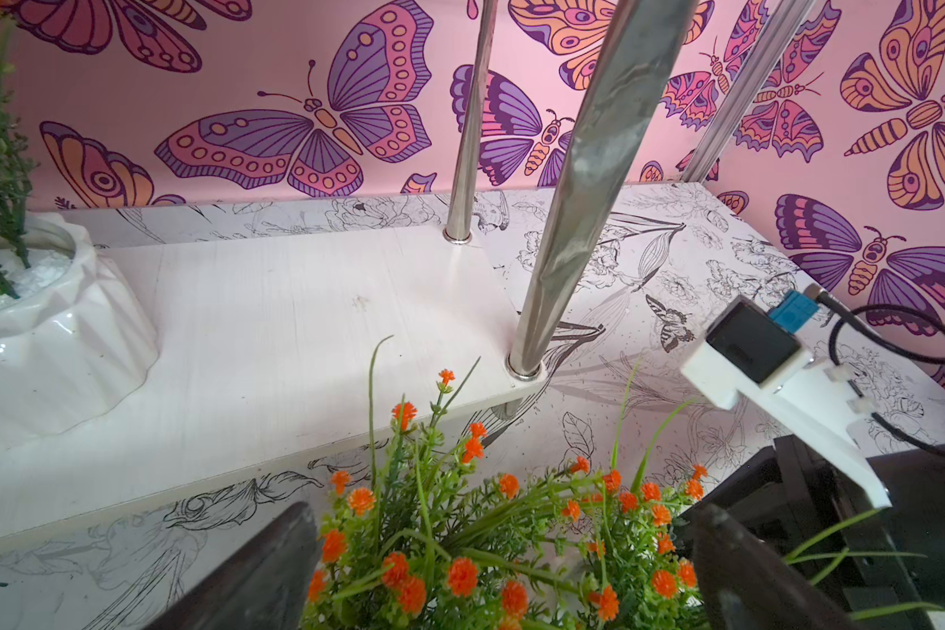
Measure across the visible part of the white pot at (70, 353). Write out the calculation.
Actual size ≈ 10.5 cm
Edge pixels: (70, 224), (70, 427)
Size in the image = 427 − 224 = 203 px
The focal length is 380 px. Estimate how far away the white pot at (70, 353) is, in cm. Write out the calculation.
Depth = focal length × actual size / size in the image = 380 × 10.5 / 203 = 19.7 cm
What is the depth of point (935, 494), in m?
0.152
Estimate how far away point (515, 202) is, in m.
0.598
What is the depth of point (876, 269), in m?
0.592
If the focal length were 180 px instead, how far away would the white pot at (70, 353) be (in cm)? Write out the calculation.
Depth = focal length × actual size / size in the image = 180 × 10.5 / 203 = 9.3 cm
